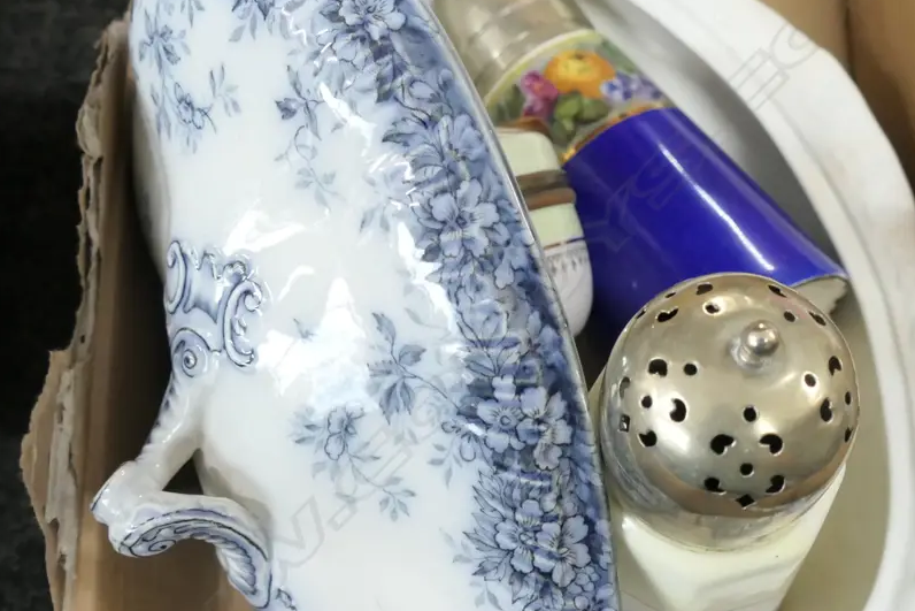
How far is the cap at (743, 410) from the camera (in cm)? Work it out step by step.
Endpoints: (726, 273), (726, 548)
Physical size ≈ 5.8 cm
Apparent size = 548 - 273 = 275 px
Focal length ≈ 1590 px
Depth = focal length × physical size / apparent size = 1590 × 5.8 / 275 = 33.5 cm
